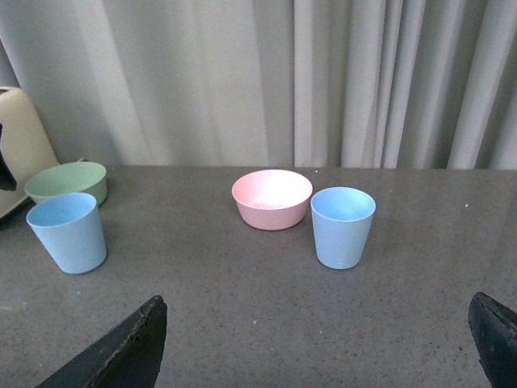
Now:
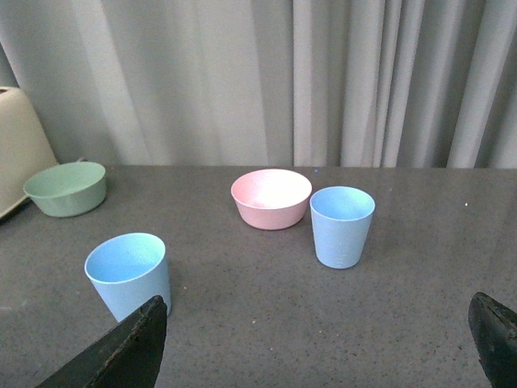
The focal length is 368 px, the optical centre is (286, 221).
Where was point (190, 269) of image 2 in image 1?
[191, 269]
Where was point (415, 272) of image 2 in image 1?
[415, 273]
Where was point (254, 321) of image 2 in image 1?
[255, 321]
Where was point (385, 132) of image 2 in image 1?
[386, 133]
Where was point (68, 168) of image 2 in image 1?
[69, 168]
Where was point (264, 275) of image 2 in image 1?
[265, 275]
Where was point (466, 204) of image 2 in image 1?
[467, 205]
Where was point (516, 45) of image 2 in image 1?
[516, 47]
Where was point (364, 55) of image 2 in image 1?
[365, 56]
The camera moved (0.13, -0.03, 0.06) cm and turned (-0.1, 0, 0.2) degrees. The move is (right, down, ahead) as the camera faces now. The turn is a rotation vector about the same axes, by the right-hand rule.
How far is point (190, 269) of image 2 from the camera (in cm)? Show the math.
Same point in image 1: (191, 269)
Lens distortion: small
Without the rotation = (191, 269) rotated by (0.1, 0, -0.2) degrees = (191, 269)
Parallax in x = 191 - 190 = 1 px, too small to triangulate
Depth by eye ≈ 47.0 cm
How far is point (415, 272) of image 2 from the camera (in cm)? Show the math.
Same point in image 1: (415, 273)
Lens distortion: small
Without the rotation = (415, 273) rotated by (0.1, 0, -0.2) degrees = (415, 272)
Parallax in x = 415 - 415 = 0 px, too small to triangulate
Depth by eye ≈ 46.0 cm
